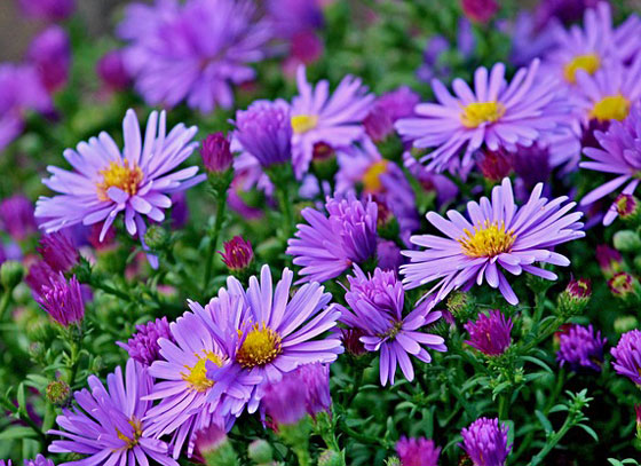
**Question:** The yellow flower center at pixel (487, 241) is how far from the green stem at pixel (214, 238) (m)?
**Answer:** 0.065 m.

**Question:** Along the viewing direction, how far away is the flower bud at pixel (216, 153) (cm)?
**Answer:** 26.4 cm.

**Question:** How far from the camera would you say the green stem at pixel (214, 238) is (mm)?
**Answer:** 272 mm.

